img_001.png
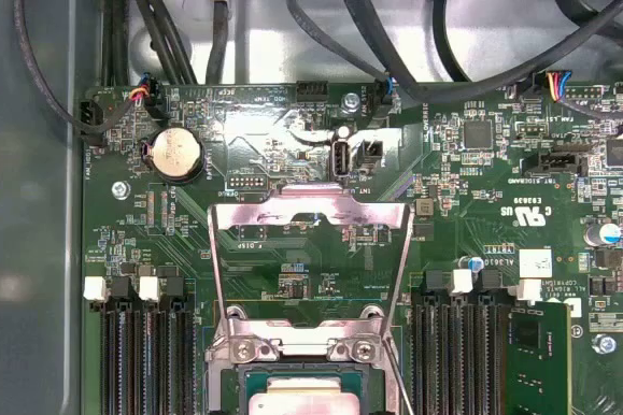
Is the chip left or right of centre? right
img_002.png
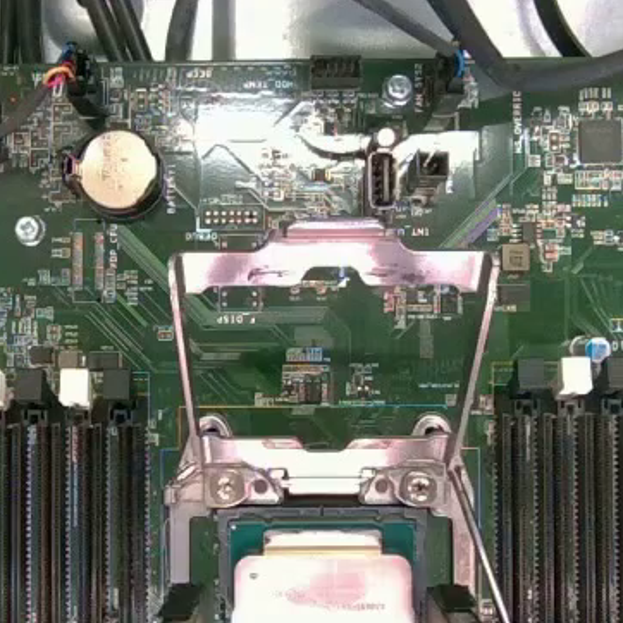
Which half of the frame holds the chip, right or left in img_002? right
